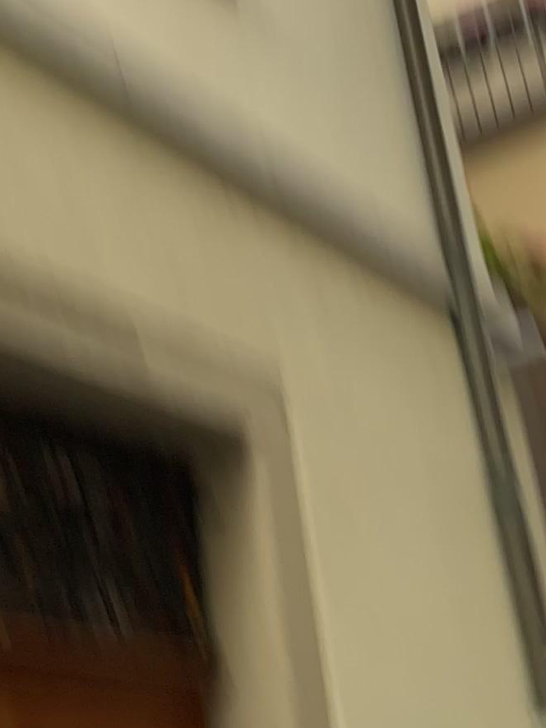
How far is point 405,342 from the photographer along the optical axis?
4672 mm

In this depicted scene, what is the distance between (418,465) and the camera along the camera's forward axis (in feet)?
14.5

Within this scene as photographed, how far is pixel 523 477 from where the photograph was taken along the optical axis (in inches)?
198

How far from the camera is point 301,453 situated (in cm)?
374

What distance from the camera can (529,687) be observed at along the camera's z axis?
456 cm

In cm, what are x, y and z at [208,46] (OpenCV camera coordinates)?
(-20, -99, 410)

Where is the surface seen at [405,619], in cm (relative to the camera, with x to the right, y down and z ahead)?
(39, 76, 401)

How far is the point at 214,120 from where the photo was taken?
3.92 metres

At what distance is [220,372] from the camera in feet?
11.6

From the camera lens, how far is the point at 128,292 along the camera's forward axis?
10.7 ft

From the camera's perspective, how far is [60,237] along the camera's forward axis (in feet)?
10.2
